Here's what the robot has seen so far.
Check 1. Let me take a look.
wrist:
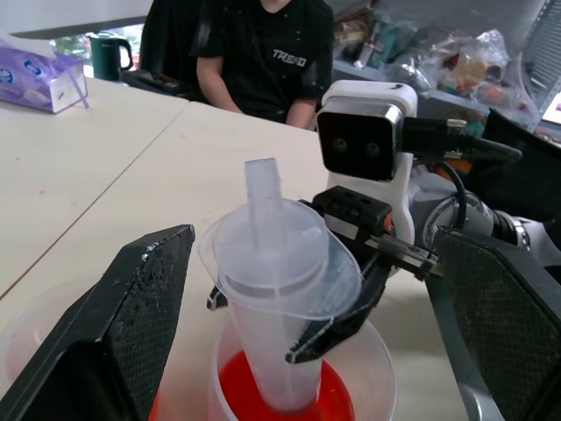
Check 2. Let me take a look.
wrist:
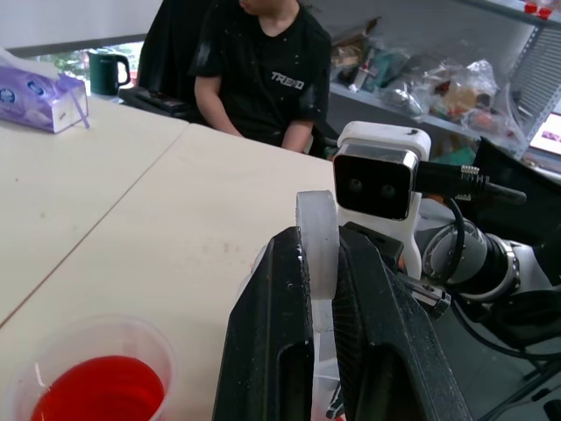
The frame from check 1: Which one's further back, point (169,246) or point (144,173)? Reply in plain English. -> Of point (169,246) and point (144,173), the one sitting further away is point (144,173).
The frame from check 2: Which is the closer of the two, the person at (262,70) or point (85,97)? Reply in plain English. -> In the comparison between the person at (262,70) and point (85,97), the closer to the camera is point (85,97).
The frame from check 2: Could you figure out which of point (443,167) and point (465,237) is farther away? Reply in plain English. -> Of point (443,167) and point (465,237), the more remote from the camera is point (465,237).
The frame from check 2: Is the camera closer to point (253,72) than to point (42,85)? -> No.
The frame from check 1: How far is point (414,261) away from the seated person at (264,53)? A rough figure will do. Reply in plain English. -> distance from point (414,261) to the seated person at (264,53) is roughly 0.99 metres
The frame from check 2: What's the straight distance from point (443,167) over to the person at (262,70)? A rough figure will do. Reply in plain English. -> A string stretched from point (443,167) to the person at (262,70) would measure 0.95 metres.
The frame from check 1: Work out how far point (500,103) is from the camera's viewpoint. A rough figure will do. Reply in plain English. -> The distance between the lens and point (500,103) is 1.41 metres.
